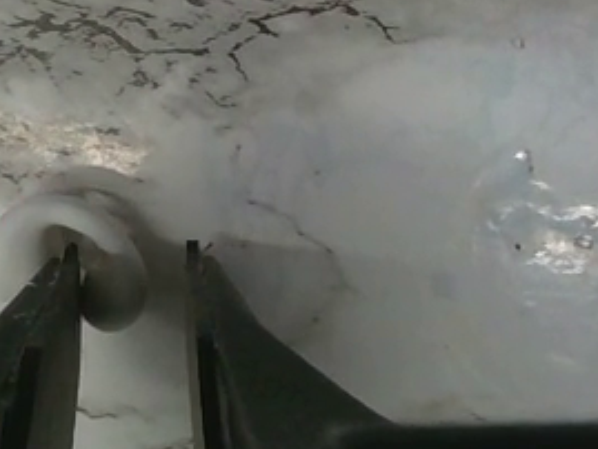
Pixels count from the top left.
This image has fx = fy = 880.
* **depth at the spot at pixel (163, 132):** 145mm
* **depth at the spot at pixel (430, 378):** 156mm
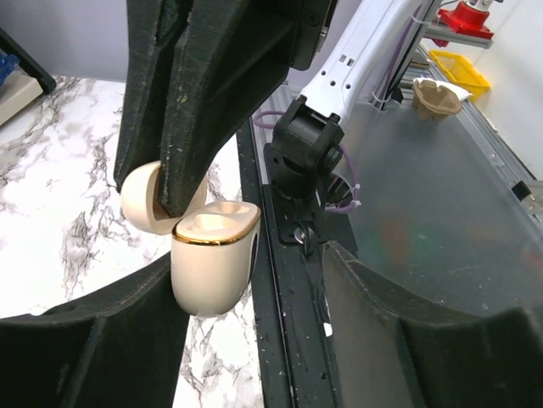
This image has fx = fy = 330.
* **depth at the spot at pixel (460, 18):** 1143mm
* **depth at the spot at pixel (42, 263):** 367mm
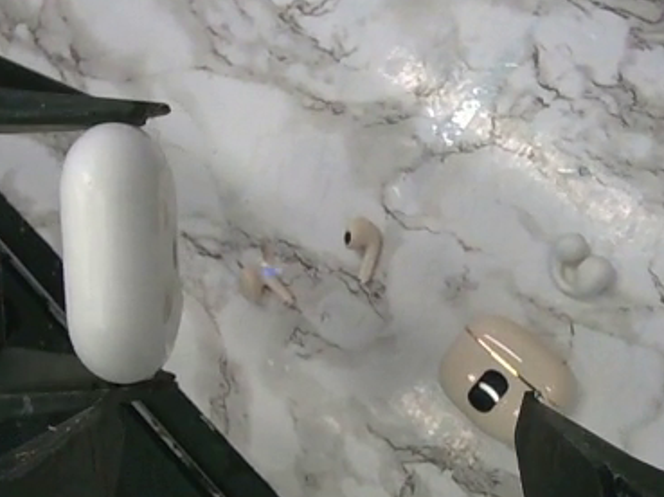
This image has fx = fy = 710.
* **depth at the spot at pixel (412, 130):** 347mm
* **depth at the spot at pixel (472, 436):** 314mm
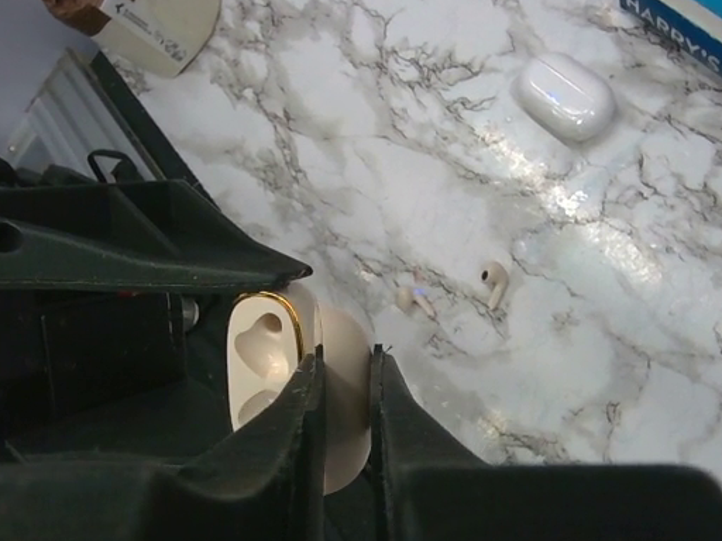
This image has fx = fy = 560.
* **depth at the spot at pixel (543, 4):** 385mm
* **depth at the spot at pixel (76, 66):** 642mm
